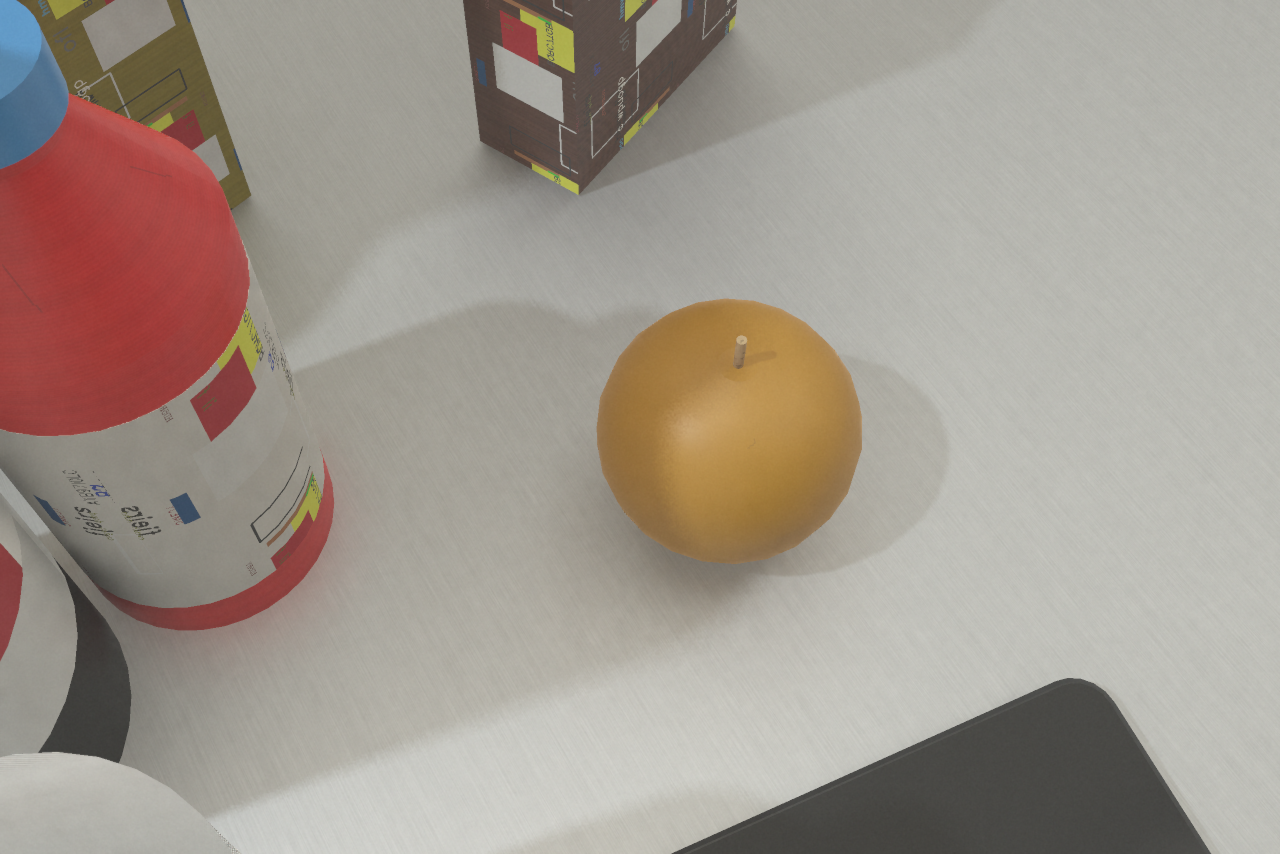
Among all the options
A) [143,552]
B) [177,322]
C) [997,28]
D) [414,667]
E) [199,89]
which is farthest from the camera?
[997,28]

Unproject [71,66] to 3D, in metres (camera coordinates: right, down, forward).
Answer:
(-0.142, -0.090, 0.340)

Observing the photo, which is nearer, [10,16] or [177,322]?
[10,16]

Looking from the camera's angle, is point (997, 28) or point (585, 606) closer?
point (585, 606)

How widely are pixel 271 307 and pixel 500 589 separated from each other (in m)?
0.12

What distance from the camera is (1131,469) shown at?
378 millimetres

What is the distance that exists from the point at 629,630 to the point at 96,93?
0.642 feet

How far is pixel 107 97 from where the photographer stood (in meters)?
0.35

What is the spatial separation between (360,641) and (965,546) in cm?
16.2

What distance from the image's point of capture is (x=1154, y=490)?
37.5 centimetres

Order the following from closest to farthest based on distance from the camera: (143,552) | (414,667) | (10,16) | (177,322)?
(10,16) → (177,322) → (143,552) → (414,667)

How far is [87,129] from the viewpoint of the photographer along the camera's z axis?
0.798 ft

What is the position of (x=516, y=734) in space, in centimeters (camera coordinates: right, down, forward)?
(-3.1, 7.6, 33.7)

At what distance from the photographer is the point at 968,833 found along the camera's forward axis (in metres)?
0.32

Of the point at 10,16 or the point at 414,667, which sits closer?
the point at 10,16

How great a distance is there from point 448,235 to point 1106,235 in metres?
0.20

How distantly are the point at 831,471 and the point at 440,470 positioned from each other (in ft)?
0.37

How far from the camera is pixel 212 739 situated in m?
0.34

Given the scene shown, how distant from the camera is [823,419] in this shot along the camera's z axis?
12.62 inches

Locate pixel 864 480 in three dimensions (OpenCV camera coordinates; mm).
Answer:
(62, 15, 375)

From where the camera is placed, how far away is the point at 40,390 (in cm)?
25.0

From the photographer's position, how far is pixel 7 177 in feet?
0.76

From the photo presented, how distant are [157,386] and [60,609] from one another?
0.07 metres
